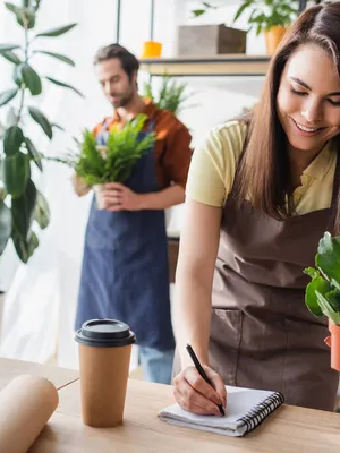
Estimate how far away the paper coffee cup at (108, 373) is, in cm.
99.1
